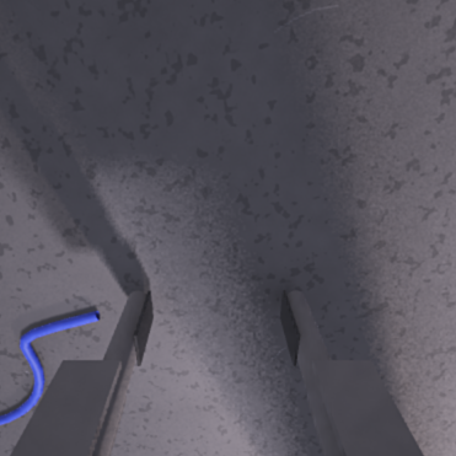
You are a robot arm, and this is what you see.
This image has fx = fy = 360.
**Question:** Must the end effector translate rightward to align with the spot at <338, 214>? (Y/N)
**Answer:** Y

**Question:** From the wrist camera's point of view, how high or low is the spot at <338, 214> relative to the gripper's aim (centimeters)? Round it.
**Answer:** up: 4 centimetres

